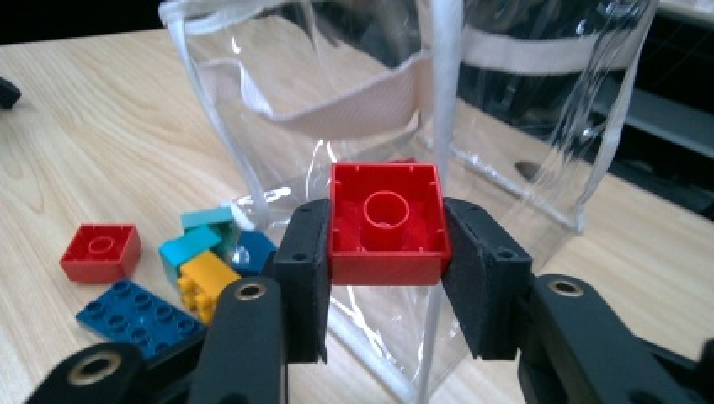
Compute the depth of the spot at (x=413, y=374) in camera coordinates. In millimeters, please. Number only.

214

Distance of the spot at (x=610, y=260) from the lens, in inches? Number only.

12.5

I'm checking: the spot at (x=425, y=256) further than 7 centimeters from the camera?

yes

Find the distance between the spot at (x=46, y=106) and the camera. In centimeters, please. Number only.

35.6

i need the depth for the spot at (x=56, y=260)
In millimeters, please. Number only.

232

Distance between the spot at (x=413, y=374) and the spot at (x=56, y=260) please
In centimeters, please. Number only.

23.5

